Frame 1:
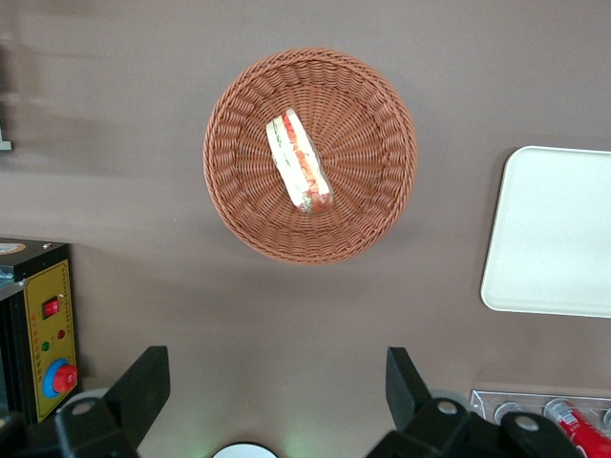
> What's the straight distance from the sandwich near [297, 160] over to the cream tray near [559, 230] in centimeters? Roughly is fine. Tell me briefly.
About 44 cm apart.
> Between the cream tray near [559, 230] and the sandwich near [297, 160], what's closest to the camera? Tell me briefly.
Closer: the sandwich
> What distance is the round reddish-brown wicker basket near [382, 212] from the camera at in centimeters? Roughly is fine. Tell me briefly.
The camera is 54 cm from the round reddish-brown wicker basket near [382, 212].
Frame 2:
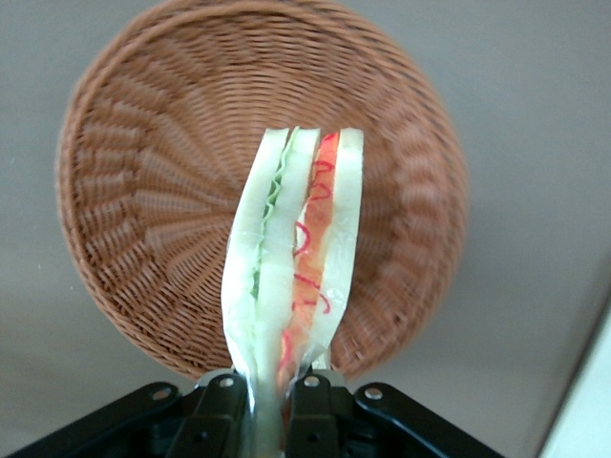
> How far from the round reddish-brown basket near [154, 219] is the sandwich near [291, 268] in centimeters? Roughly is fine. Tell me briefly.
Around 22 cm, point to point.
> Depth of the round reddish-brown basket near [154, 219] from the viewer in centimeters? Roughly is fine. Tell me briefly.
About 32 cm from the camera.
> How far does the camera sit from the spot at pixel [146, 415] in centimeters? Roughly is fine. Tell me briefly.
Roughly 10 cm.
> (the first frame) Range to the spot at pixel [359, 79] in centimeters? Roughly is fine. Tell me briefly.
About 49 cm from the camera.
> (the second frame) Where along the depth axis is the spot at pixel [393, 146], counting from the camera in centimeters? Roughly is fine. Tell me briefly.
28 cm.
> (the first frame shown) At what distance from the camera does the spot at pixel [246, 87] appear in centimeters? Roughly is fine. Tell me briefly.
It's roughly 49 cm from the lens.
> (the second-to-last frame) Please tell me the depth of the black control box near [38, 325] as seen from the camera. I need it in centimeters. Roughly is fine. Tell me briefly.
53 cm from the camera.
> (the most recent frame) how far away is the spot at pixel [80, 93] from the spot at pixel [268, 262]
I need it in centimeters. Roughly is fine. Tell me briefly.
The distance is about 21 cm.
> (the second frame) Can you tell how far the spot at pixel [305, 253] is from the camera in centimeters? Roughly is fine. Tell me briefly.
14 cm.
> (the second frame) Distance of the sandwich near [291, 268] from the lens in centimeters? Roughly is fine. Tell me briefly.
The camera is 14 cm from the sandwich near [291, 268].
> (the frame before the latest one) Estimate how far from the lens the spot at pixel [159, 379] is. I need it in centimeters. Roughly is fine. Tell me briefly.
Roughly 14 cm.
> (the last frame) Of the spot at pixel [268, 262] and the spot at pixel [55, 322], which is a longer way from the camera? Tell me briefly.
Looks like the spot at pixel [55, 322].
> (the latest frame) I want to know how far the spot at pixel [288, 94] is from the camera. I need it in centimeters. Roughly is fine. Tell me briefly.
The depth is 28 cm.
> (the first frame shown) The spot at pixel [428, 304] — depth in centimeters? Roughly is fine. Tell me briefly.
I'd say 62 cm.
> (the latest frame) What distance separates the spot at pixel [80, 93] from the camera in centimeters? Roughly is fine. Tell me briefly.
Looks like 25 cm.
